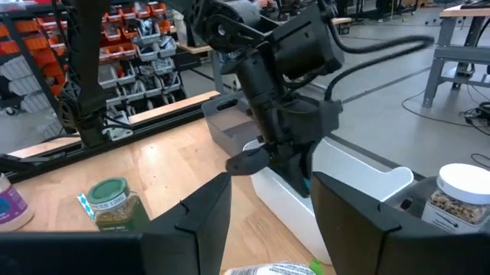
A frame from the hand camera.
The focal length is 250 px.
How far forward along the approach axis does the white lid located at (463, 179) sit relative to the gripper's fingertips, in inches? Answer: 4.1 inches.
The gripper should point straight at the white-capped jar located at (456, 210). How far must it move in each in-plane direction, in inches? Answer: Right: 7.2 inches, then down: 3.4 inches.
how far ahead along the gripper direction is the white-capped jar located at (456, 210)
In inches, please. Answer: 3.7 inches.
